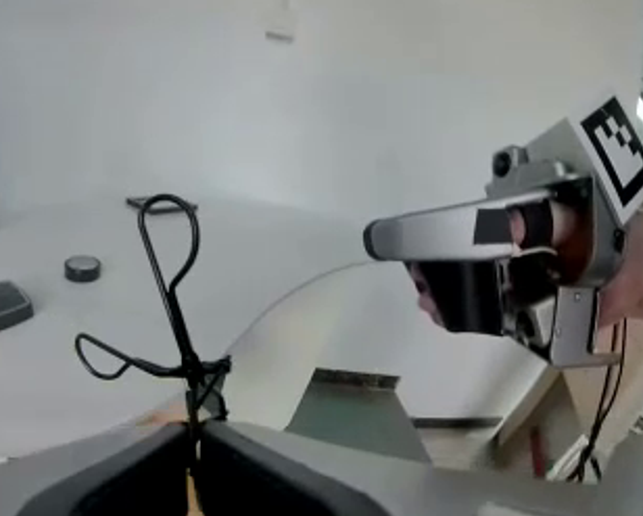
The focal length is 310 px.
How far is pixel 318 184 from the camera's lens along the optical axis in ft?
3.74

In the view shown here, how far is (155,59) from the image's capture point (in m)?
0.83

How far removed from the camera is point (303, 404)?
4.317 feet

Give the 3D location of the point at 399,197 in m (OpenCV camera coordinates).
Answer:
(0.299, -0.226, 1.247)

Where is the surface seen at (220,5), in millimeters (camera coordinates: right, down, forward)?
(-256, -824, 836)

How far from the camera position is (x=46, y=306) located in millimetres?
248

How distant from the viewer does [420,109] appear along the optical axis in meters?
1.15

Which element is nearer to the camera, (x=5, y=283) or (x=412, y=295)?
(x=5, y=283)

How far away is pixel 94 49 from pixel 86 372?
1103mm

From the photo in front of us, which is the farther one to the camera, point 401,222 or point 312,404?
point 312,404

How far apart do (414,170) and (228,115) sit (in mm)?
703

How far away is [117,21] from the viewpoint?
2.442ft

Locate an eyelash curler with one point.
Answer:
(178, 324)

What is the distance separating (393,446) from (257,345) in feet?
2.62

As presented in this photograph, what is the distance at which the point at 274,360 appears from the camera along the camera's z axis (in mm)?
942

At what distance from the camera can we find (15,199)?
803 mm

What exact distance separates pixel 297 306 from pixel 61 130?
1001 mm

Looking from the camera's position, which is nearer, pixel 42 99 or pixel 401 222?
pixel 401 222
